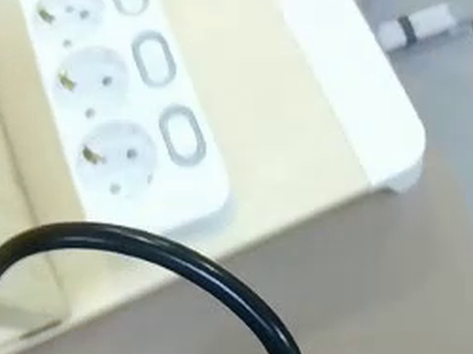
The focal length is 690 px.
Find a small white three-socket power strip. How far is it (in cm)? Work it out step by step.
Pixel: (123, 78)
Edges: (42, 86), (177, 41)
Size in pixels = √((177 − 42)² + (86 − 41)²) = 142 px
Physical size ≈ 7.0 cm
Depth = focal length × physical size / size in pixels = 690 × 7.0 / 142 = 34.0 cm
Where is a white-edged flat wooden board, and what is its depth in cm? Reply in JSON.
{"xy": [313, 40], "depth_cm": 36.4}
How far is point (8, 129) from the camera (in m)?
0.354
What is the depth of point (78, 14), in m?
0.325
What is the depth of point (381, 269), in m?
0.396
